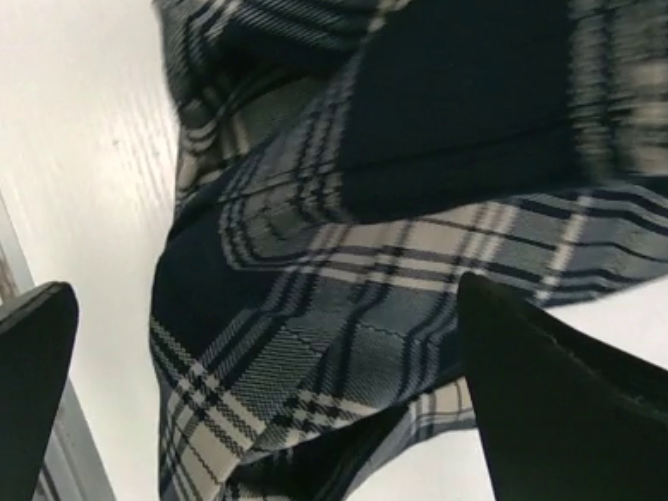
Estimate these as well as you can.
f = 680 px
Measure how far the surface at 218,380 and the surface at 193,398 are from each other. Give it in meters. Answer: Approx. 0.010 m
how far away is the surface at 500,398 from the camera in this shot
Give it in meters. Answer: Approx. 0.122 m
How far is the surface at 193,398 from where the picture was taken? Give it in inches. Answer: Approx. 6.9 in
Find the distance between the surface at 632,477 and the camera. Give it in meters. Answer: Approx. 0.077 m
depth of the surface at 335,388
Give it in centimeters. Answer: Approx. 18.2 cm
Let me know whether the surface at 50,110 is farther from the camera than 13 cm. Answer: Yes
